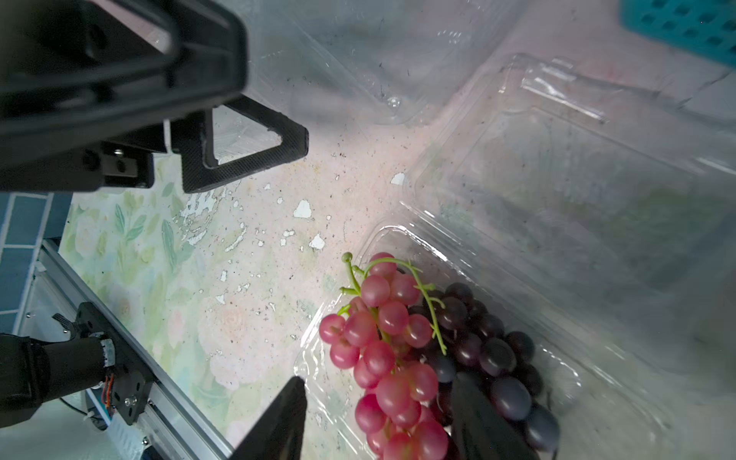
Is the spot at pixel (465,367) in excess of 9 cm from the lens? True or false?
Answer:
true
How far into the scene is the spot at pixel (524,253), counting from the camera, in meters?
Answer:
0.178
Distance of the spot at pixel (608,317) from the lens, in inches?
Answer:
6.2
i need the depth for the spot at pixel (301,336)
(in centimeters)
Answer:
24.5
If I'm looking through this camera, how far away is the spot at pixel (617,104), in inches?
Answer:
6.4
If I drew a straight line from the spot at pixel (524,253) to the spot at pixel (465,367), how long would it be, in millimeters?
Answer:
84
